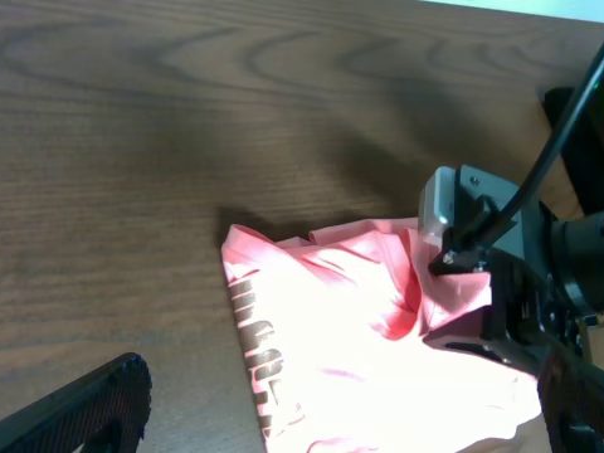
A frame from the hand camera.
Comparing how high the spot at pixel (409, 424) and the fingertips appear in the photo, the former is lower.
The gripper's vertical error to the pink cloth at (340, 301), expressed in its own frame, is 5 in down.
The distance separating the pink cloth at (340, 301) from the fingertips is 9 in.
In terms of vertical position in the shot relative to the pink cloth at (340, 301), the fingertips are further down.
